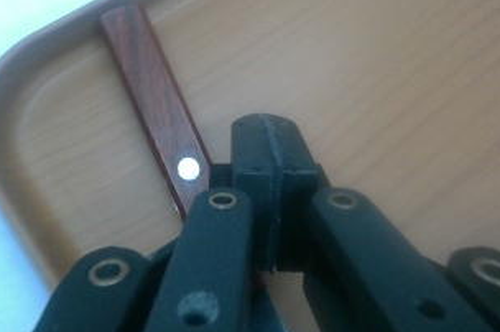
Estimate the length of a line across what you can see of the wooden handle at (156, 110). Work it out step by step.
Actual span ~ 1.4 cm
Edge pixels: (140, 118), (184, 99)
Apparent span = sqrt((184 - 140)**2 + (118 - 99)**2) = 48 px
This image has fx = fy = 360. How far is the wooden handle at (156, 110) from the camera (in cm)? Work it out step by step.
Depth = focal length * actual span / apparent span = 360 * 1.4 / 48 = 10.5 cm
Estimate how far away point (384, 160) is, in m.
0.12
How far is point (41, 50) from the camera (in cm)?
11.7
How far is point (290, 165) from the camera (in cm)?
8.1
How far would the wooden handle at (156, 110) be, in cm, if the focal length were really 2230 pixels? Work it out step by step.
Depth = focal length * actual span / apparent span = 2230 * 1.4 / 48 = 65.0 cm
